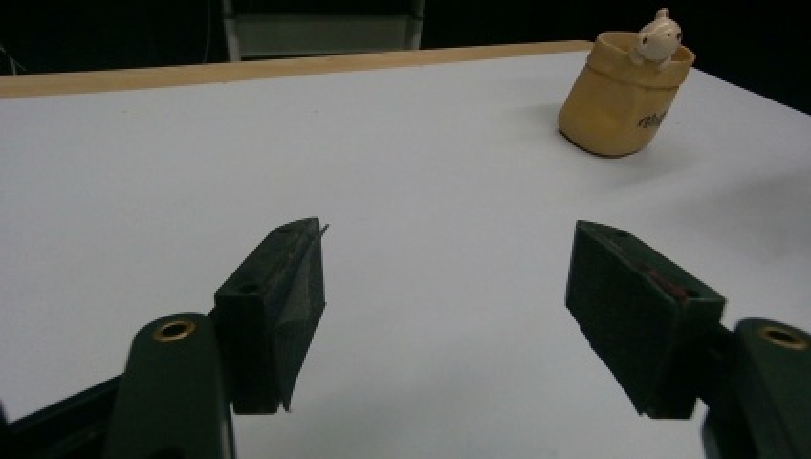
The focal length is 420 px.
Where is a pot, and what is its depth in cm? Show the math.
Pixel: (620, 102)
Edge pixels: (588, 59), (671, 102)
Size in the image = sqrt((671 - 588)^2 + (102 - 59)^2) = 93 px
Real size ≈ 7.1 cm
Depth = focal length * real size / size in the image = 420 * 7.1 / 93 = 32.1 cm
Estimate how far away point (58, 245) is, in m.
0.20
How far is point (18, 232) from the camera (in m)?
0.20
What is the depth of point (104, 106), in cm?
30.4
